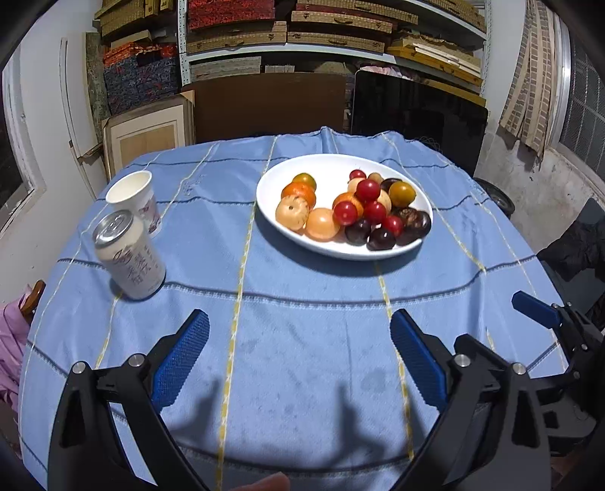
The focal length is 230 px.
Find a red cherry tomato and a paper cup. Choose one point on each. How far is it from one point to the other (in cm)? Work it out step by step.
Red cherry tomato: pixel (374, 212), depth ≈ 27.2 cm
Paper cup: pixel (133, 184), depth ≈ 25.6 cm
Difference in the image plane ≈ 32.8 cm
Depth difference = 27.2 - 25.6 = 1.6 cm
Straight-line distance = √(difference in the image plane² + depth difference²) = √(32.8² + 1.6²) = 32.8 cm
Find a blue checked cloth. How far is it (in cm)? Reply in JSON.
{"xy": [316, 403], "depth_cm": 16.3}
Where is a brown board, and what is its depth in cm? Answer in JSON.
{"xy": [240, 106], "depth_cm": 105.0}
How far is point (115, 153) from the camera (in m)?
0.994
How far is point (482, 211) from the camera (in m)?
0.350
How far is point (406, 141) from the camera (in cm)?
58.9
